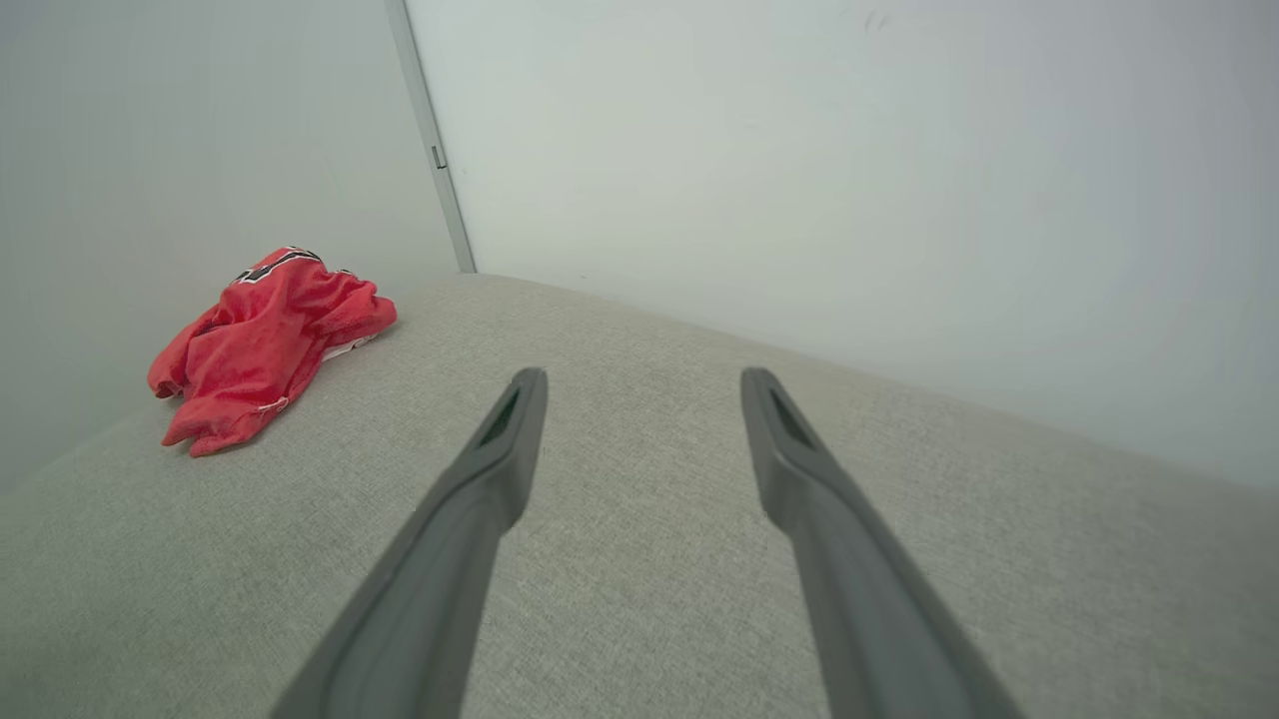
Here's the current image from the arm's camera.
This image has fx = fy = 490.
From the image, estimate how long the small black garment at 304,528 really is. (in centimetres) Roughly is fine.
not in the image
Work out how long the garment at 266,346 is. (in centimetres) Roughly is fine.
18
